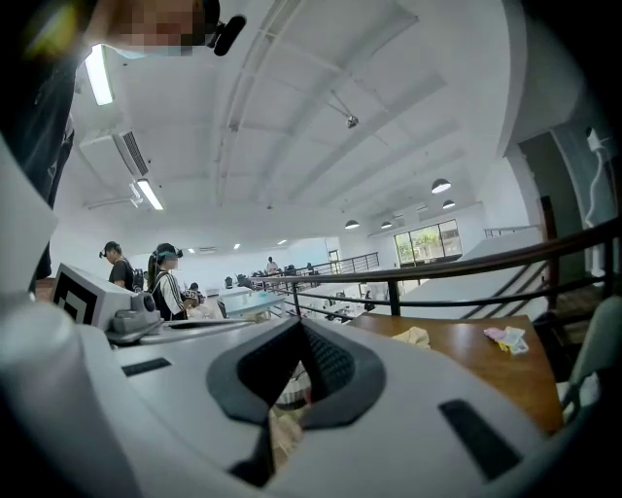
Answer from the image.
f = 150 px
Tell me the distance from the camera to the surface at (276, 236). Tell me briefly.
It's roughly 4.95 m from the lens.
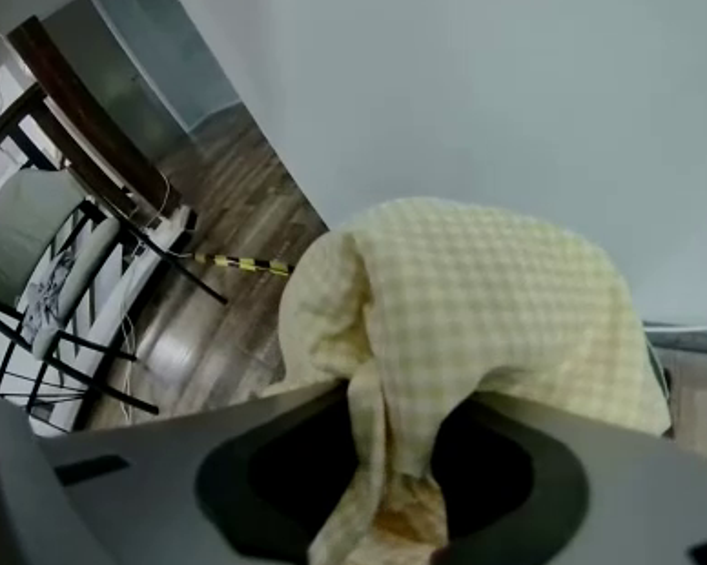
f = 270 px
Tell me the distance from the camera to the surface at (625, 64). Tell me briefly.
It's roughly 0.10 m from the lens.
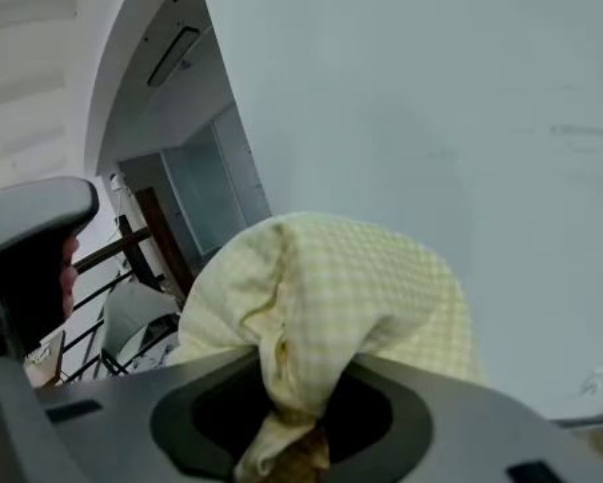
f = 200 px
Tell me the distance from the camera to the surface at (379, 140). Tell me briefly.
It's roughly 0.34 m from the lens.
